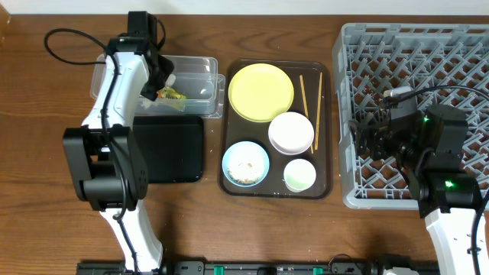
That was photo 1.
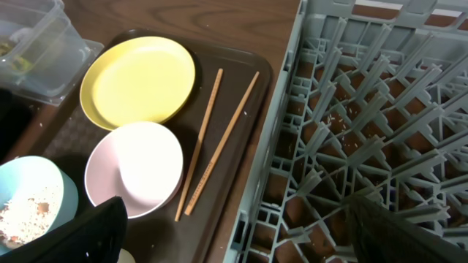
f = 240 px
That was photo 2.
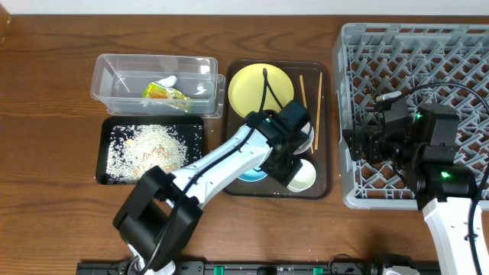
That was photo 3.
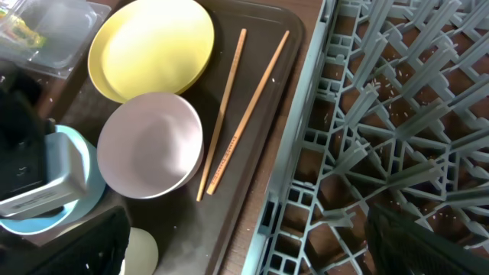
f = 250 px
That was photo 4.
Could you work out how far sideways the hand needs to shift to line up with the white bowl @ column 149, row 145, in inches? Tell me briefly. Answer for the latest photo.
Maybe 4.7 inches left.
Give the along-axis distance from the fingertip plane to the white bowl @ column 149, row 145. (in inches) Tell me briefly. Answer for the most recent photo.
About 8.2 inches, forward only.
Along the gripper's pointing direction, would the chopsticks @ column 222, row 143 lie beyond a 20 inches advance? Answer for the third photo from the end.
No.
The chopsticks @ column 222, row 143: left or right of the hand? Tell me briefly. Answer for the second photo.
Confirmed: left.
